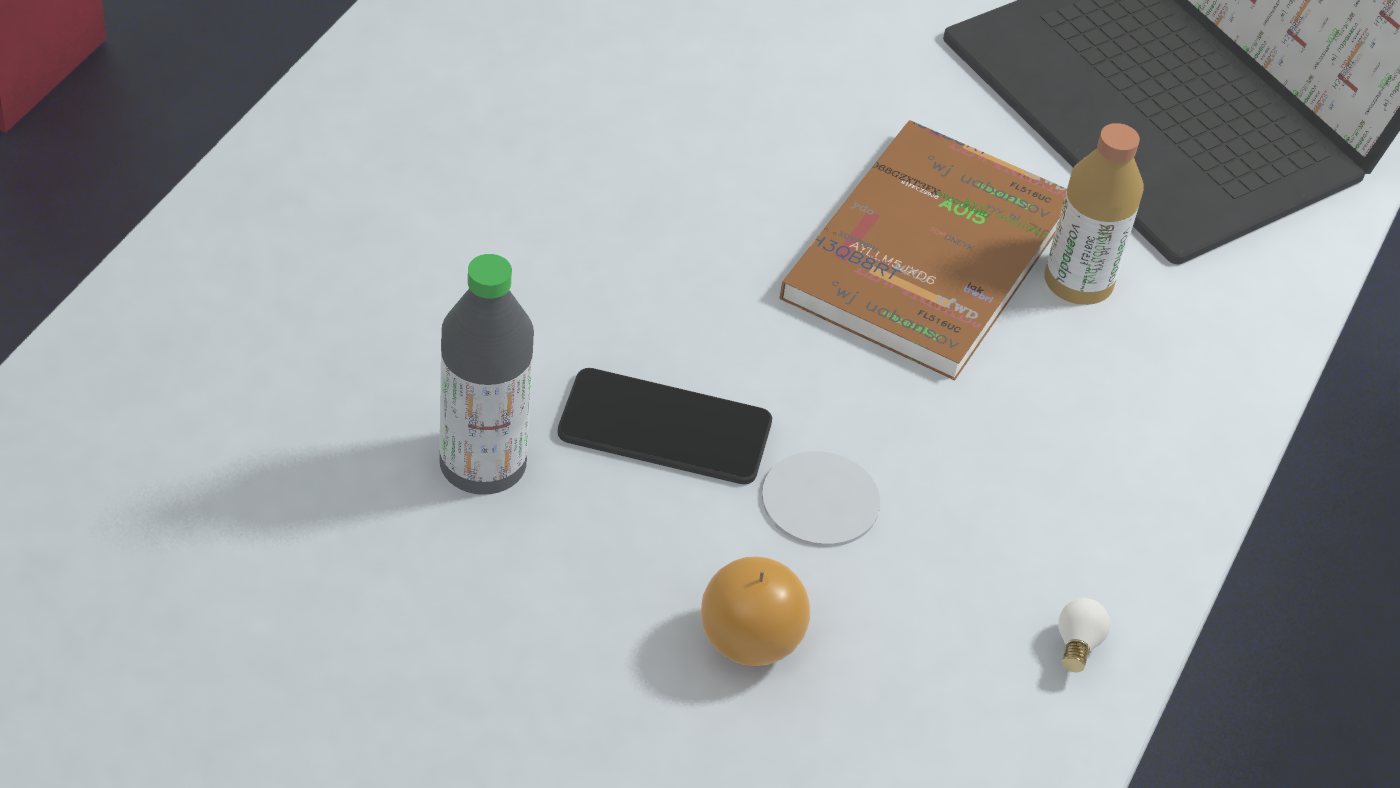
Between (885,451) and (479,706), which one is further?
(885,451)

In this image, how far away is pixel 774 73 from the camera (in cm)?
219.0

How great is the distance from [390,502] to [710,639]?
0.873 ft

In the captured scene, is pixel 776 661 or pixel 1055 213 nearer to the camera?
pixel 776 661

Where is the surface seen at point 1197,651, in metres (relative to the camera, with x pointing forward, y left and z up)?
(2.707, -0.533, -0.276)

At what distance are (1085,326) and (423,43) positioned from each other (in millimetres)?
620

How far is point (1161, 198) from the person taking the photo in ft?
6.923

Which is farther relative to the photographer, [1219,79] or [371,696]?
[1219,79]

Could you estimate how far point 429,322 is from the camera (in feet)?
6.438

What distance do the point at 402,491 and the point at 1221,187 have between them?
754 millimetres

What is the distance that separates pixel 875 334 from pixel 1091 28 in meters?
0.437

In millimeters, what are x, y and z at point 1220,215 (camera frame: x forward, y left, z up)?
(2103, -433, 149)

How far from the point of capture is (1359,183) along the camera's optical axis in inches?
85.11

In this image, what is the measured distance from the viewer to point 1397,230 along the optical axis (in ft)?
10.402

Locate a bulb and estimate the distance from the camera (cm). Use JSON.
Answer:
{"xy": [1082, 631], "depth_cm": 178.1}

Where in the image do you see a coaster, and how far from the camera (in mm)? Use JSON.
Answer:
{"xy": [821, 499], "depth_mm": 1874}

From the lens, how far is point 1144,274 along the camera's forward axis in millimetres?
2066

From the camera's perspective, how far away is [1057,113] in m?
2.169

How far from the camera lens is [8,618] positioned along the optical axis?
1.746 m
